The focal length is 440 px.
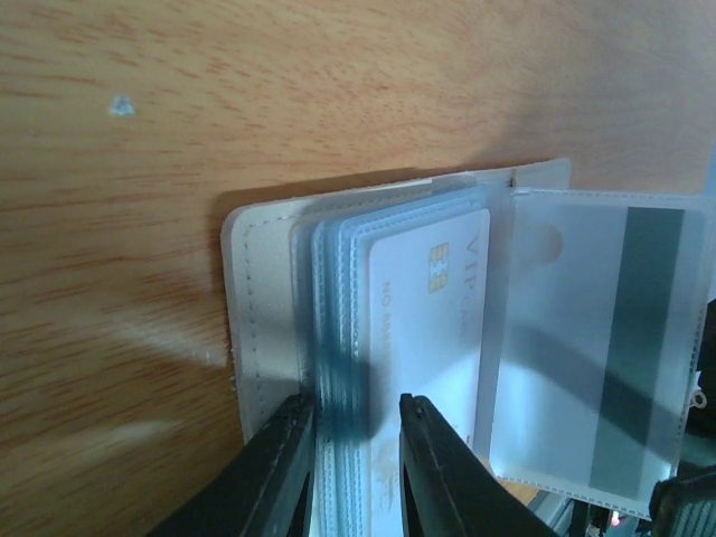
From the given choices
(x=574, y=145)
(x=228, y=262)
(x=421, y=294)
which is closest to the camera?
(x=228, y=262)

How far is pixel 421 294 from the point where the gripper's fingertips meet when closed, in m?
0.032

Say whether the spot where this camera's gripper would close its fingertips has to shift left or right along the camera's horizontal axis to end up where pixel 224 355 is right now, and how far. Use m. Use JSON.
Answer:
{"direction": "left", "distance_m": 0.025}

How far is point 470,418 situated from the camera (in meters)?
0.139

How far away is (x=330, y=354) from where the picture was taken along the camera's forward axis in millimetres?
89

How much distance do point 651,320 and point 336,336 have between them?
0.087 meters

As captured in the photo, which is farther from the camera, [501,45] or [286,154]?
[501,45]

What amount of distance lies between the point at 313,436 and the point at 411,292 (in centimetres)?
3.7

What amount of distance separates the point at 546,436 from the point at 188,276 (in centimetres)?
11.8

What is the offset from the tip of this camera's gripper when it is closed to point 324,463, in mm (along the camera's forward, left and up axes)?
(2, 7, -11)

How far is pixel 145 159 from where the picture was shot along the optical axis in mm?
66

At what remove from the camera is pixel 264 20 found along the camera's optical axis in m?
0.075

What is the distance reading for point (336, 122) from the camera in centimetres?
9.1

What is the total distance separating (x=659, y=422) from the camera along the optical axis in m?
0.118

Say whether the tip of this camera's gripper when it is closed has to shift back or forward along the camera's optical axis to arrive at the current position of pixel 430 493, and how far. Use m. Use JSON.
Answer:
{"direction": "back", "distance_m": 0.029}

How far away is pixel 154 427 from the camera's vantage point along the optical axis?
0.247ft

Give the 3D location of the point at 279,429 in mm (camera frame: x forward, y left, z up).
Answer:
(76, 13, -28)

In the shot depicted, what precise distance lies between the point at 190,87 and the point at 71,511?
69mm

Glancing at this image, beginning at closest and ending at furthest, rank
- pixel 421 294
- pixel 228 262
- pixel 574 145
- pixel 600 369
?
pixel 228 262, pixel 421 294, pixel 600 369, pixel 574 145

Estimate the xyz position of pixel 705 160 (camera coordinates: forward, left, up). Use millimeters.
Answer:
(486, -393, 117)

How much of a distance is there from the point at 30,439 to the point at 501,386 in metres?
0.120

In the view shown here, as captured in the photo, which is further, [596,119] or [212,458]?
[596,119]

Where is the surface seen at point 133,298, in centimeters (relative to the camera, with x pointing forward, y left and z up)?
(6.8, 3.5, -0.5)

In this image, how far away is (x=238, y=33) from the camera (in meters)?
0.072

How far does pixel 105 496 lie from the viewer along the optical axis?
0.234 ft

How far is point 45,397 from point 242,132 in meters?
0.051
